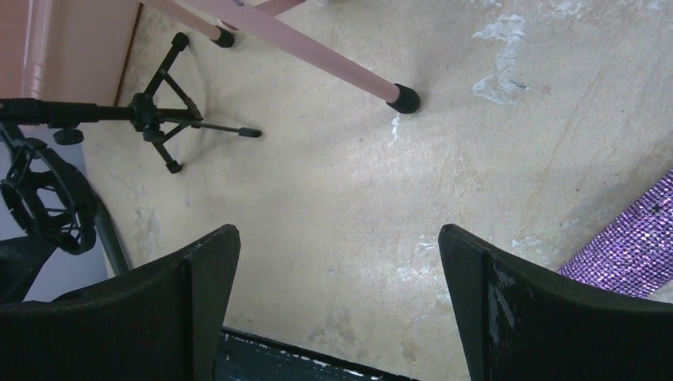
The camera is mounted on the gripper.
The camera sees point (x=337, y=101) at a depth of 0.318 metres.
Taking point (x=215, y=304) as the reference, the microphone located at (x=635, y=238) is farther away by 0.060 metres.
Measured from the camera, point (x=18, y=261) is 0.302 metres away.
